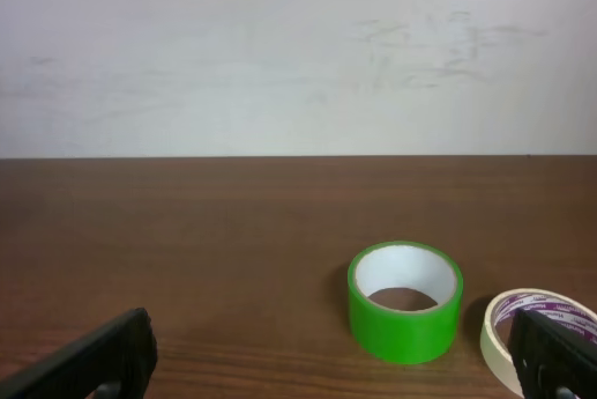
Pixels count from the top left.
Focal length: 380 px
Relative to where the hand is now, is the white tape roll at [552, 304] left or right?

right

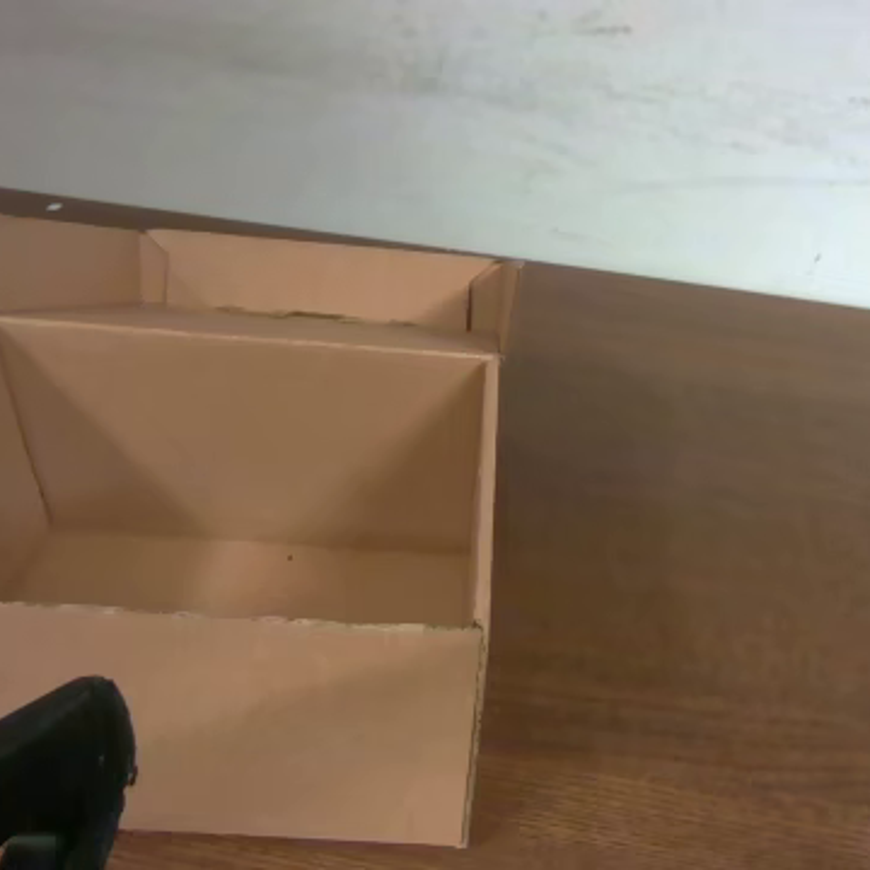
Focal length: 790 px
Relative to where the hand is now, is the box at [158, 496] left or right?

left

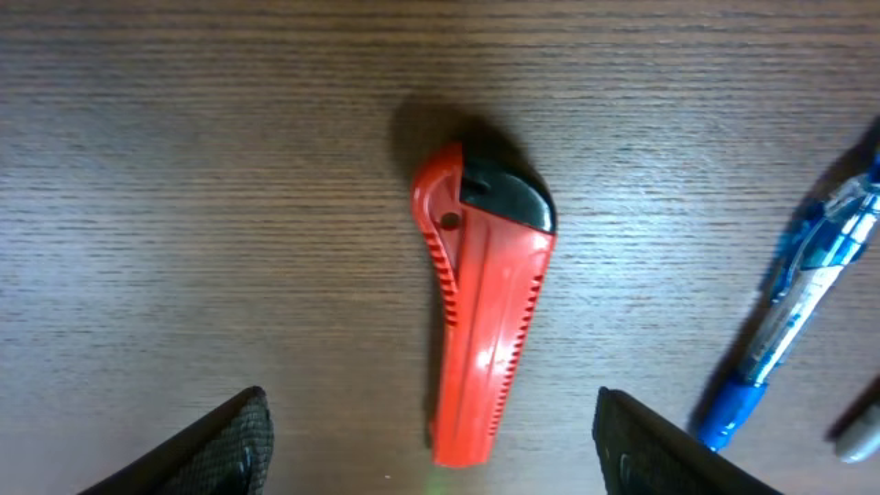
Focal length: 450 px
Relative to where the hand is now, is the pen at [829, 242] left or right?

right

